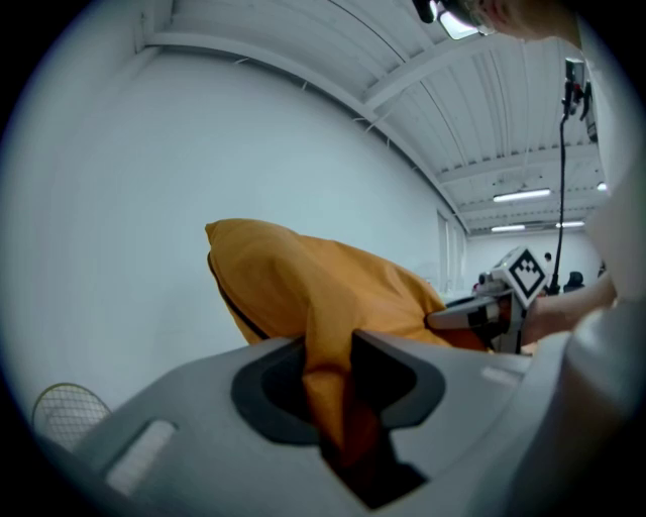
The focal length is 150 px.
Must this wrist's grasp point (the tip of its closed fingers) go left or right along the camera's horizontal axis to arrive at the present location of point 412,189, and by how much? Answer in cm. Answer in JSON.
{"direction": "right", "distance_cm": 108.0}

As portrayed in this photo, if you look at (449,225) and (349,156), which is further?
(449,225)

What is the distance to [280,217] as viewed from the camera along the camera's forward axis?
0.786 meters

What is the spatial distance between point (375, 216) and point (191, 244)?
49.81 inches

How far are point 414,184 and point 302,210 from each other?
175.5 cm

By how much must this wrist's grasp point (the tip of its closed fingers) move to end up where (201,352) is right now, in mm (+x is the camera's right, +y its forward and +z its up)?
(-594, 405, -393)

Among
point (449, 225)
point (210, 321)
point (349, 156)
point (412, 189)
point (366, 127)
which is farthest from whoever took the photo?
point (449, 225)

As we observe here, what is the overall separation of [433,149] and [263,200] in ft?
7.271

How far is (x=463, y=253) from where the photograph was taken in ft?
12.717

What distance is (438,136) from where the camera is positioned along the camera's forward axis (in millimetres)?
1293

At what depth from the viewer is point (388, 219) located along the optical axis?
1.346 m

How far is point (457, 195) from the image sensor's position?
2.470m

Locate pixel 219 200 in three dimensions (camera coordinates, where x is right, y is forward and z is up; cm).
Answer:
(-51.2, 60.9, 26.8)

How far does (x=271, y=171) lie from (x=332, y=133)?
2.184ft

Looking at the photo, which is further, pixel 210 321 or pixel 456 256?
pixel 456 256

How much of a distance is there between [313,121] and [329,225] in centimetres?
82.1

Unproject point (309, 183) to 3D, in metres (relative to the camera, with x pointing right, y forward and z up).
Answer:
(-0.114, 0.891, 0.460)

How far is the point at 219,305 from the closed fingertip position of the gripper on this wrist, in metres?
0.723

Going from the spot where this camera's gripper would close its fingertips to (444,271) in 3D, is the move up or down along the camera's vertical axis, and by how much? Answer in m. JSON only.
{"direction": "down", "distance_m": 0.255}

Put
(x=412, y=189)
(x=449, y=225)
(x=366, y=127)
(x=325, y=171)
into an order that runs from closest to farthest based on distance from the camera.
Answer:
(x=325, y=171) < (x=366, y=127) < (x=412, y=189) < (x=449, y=225)

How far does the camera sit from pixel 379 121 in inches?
44.43

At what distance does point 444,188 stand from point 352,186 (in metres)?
2.199

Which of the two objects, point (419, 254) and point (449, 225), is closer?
point (419, 254)

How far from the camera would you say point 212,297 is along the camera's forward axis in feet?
1.911

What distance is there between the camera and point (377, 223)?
124.7 cm

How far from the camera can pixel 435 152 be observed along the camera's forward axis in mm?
1573

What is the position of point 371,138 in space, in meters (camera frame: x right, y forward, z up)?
(0.456, 1.307, 1.220)
